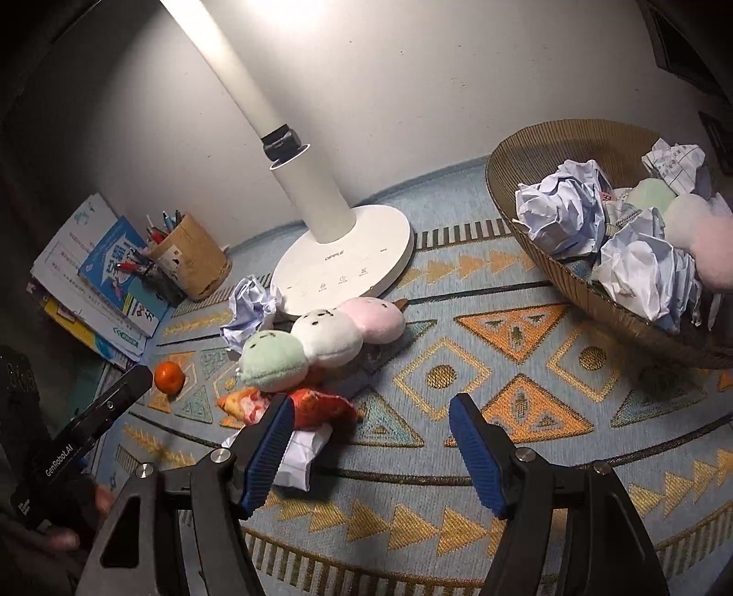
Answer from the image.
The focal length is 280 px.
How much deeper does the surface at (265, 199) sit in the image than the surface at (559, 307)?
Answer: Around 18.4 centimeters.
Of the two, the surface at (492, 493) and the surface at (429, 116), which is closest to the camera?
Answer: The surface at (492, 493).
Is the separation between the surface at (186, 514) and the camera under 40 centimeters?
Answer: Yep.
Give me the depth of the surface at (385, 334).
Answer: Around 17.8 centimeters.
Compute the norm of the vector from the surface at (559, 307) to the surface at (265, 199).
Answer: Around 37.0 centimeters.
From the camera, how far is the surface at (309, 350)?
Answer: Around 15.5 centimeters.
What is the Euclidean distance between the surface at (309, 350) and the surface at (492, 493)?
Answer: Around 11.8 centimeters.
